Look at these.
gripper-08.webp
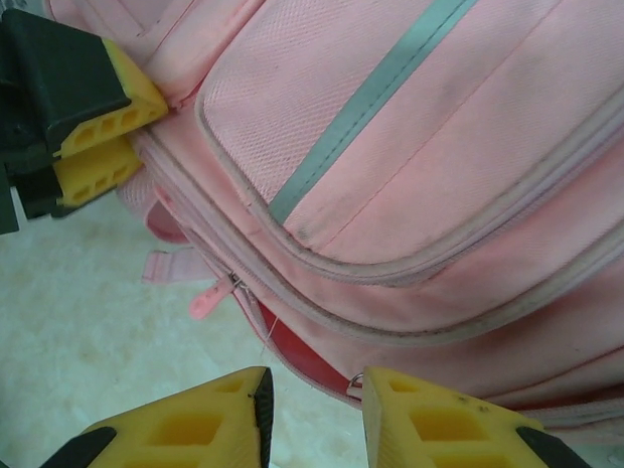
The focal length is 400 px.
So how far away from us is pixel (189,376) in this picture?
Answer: 26 cm
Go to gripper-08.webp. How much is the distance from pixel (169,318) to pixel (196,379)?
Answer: 5 cm
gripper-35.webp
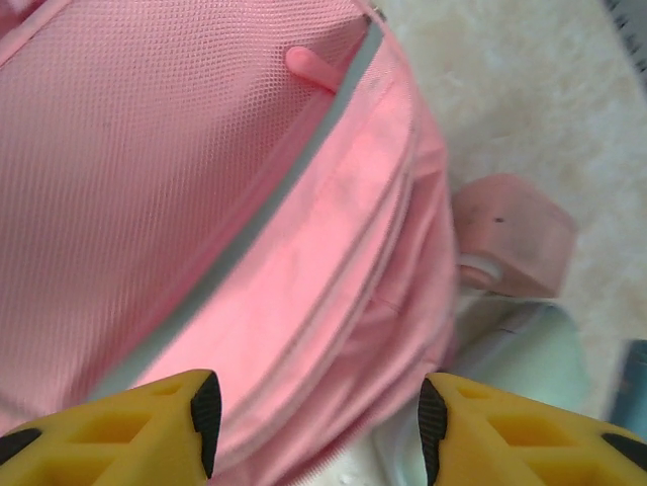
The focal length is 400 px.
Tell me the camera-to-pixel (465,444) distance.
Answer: 7 cm
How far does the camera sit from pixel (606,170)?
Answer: 39 cm
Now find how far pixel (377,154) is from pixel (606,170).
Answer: 33 cm
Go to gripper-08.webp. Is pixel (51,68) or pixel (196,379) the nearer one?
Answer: pixel (51,68)
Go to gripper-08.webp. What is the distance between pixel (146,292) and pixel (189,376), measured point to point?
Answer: 8 cm
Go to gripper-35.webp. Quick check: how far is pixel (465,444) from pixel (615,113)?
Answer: 47 cm
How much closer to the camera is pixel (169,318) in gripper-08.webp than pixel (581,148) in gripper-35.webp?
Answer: 9 cm
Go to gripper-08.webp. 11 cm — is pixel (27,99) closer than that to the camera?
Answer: nope
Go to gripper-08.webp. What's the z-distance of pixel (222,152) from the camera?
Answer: 18 cm
